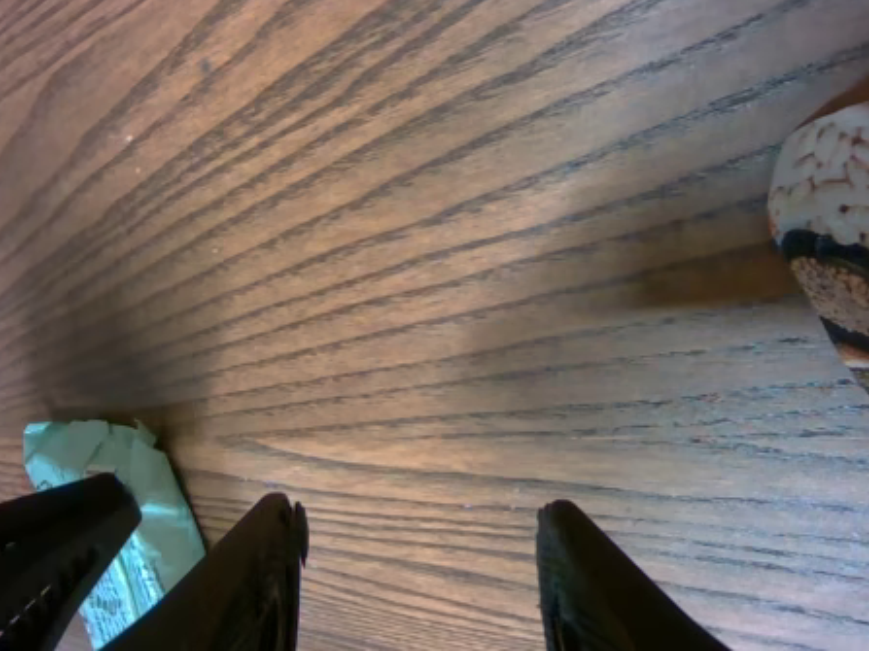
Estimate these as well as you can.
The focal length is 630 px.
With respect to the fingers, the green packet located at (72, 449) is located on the left.
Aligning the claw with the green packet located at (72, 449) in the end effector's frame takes 130 millimeters to the left and 71 millimeters down.
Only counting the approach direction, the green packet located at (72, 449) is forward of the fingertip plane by 108 millimeters.
